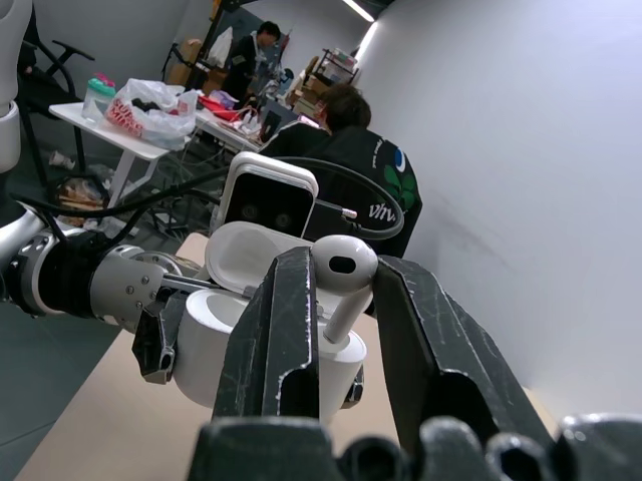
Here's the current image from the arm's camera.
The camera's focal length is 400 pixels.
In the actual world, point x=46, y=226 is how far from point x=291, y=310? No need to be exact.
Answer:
Approximately 0.29 m
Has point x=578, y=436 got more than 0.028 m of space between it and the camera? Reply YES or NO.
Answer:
YES
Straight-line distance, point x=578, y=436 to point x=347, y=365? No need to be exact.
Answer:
Approximately 0.09 m
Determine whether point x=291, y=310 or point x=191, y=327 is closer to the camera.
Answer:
Point x=291, y=310
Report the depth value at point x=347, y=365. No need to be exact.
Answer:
Approximately 0.13 m
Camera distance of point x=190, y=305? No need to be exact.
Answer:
Approximately 0.15 m
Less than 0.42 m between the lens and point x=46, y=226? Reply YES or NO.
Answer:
YES
